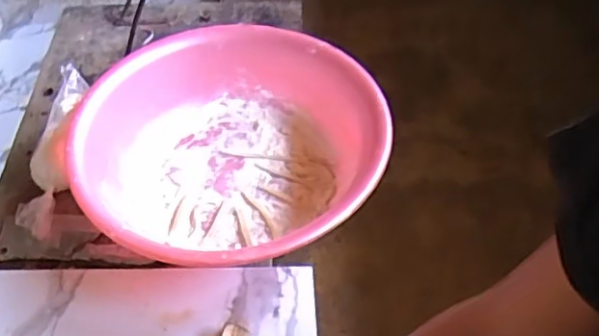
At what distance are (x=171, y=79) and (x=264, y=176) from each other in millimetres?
221

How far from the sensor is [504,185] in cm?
196.0

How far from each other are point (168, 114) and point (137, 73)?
3.23 inches

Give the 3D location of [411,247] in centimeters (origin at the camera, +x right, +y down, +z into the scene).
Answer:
(32.8, 23.7, 183.9)

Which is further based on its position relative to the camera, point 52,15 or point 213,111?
point 52,15

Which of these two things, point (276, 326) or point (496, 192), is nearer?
point (276, 326)

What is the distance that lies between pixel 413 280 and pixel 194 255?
124.6 centimetres

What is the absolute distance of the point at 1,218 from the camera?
2.681 feet

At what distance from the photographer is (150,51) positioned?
897mm

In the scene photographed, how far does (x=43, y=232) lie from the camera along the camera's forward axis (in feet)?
2.58

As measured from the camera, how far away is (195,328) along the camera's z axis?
27.95 inches

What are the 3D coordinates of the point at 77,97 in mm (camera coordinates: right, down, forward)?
(-339, -107, 872)

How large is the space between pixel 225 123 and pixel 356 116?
21.3 centimetres

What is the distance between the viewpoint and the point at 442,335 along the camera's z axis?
428 mm

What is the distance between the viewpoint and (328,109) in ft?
3.05

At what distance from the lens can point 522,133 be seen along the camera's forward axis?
2.10 metres

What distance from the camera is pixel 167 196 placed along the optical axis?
85.4 centimetres

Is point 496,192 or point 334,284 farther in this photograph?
point 496,192

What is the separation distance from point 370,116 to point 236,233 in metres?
0.26

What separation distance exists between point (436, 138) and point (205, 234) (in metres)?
1.40

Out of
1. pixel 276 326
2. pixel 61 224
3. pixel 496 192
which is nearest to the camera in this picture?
pixel 276 326

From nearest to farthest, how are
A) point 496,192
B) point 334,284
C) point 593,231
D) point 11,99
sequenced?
point 593,231, point 334,284, point 496,192, point 11,99

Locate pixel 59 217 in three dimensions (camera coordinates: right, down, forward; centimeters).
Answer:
(-34.0, 7.0, 81.3)
